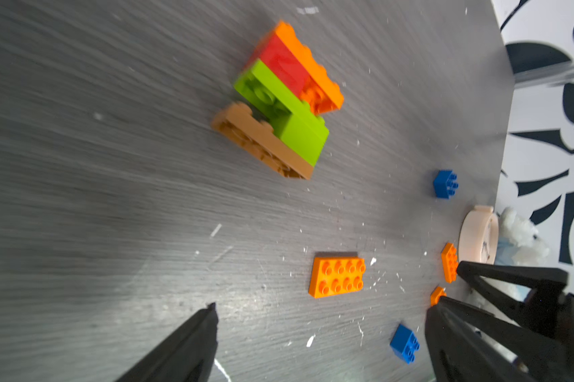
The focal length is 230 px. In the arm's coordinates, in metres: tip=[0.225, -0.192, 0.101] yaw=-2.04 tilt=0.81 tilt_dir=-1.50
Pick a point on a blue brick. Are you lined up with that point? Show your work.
Blue brick: pixel (405, 343)
Spot straight below the gripper: (234, 263)
Offset right in the picture: about 0.217 m
Offset up in the picture: about -0.154 m
Picture right, in the arm's axes = (cos(yaw), sin(yaw)) = (cos(-2.04), sin(-2.04)) = (-0.452, -0.892)
Picture up, in the arm's axes = (-sin(yaw), cos(yaw)) = (0.892, -0.452)
Move = offset right * picture right + offset up * picture up = 0.217 * (-0.452, -0.892) + (-0.154) * (0.892, -0.452) = (-0.235, -0.124) m
Target = tip + move = (0.225, -0.192) + (-0.235, -0.124) = (-0.010, -0.316) m
Distance to move = sqrt((-0.235)^2 + (-0.124)^2) = 0.266 m
Lined up (within 0.02 m)? 0.266 >= 0.02, so no
